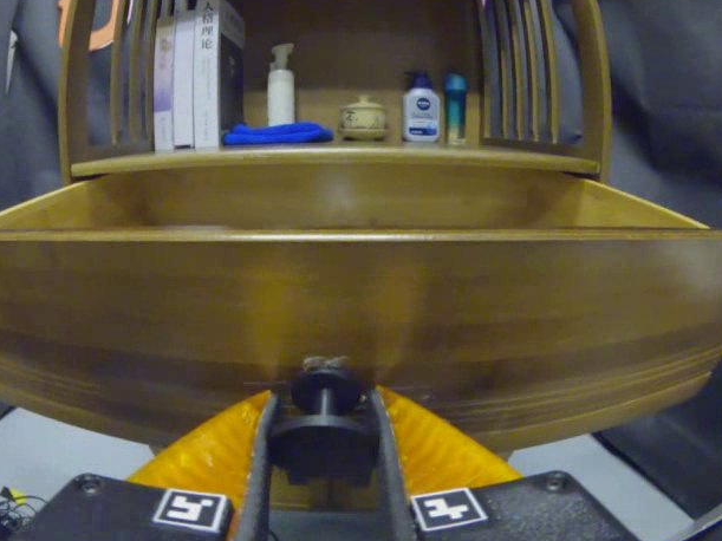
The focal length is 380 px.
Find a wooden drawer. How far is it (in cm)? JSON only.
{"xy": [332, 311], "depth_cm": 13.3}
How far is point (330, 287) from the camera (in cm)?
13.0
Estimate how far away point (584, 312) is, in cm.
13.6
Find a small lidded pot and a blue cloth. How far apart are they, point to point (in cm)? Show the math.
Small lidded pot: pixel (363, 118), depth ≈ 54.5 cm
Blue cloth: pixel (275, 134), depth ≈ 49.1 cm
Offset in the image plane ≈ 13.2 cm
Depth offset = 54.5 − 49.1 = 5.4 cm
Distance = √(offset in the image plane² + depth offset²) = √(13.2² + 5.4²) = 14.3 cm
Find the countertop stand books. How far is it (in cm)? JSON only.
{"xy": [199, 72], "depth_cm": 44.8}
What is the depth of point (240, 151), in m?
0.308
